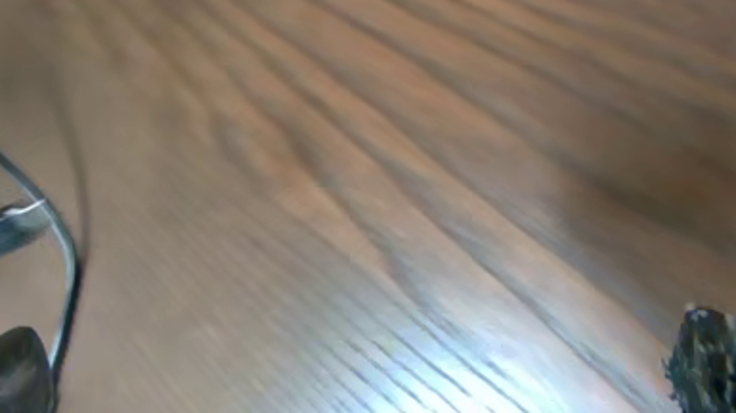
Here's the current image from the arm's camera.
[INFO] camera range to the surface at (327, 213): 0.19 m
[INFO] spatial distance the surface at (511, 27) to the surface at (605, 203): 0.05 m
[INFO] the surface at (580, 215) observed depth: 0.15 m
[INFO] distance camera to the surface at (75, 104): 0.28 m
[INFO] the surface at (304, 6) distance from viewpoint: 0.21 m
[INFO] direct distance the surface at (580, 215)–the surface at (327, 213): 0.08 m
